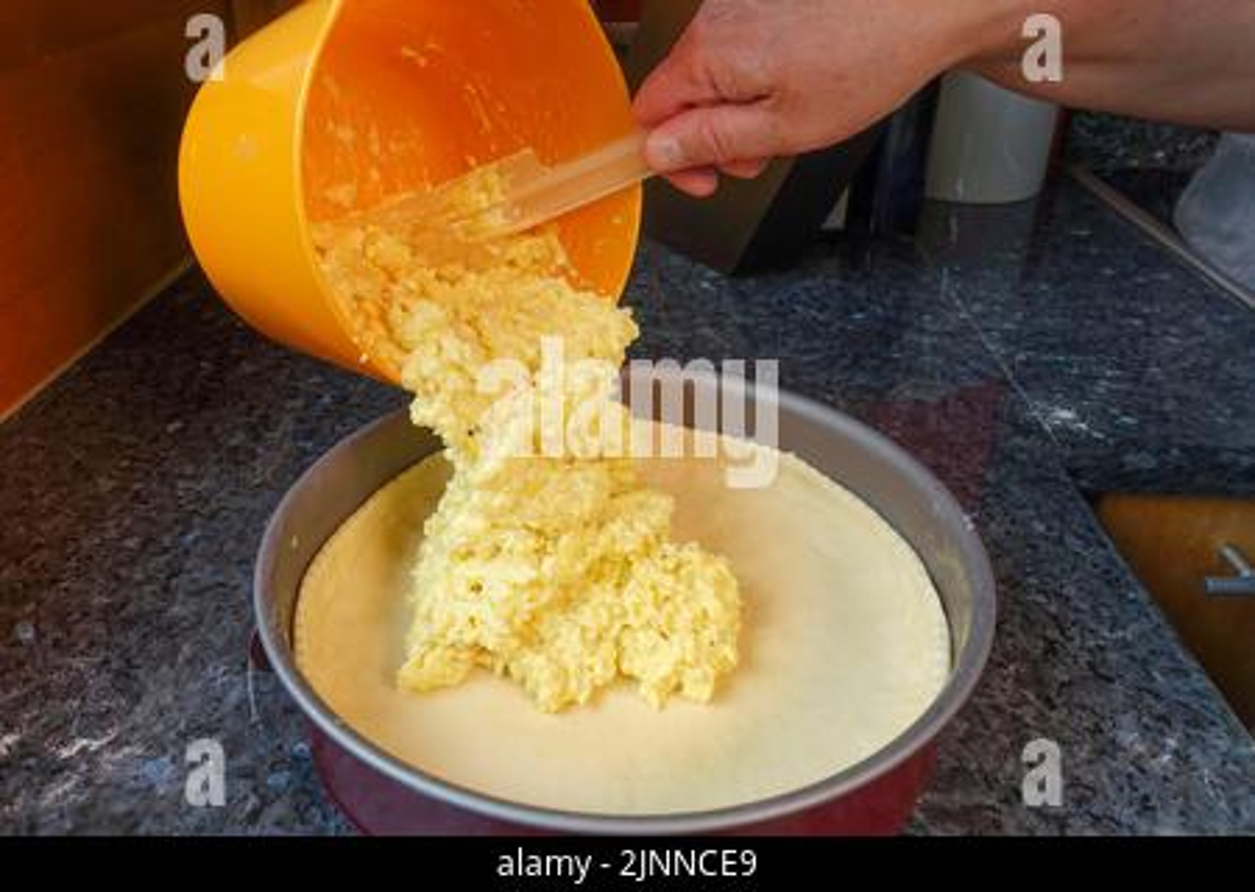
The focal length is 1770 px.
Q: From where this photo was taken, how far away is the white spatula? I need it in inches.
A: roughly 27.3in
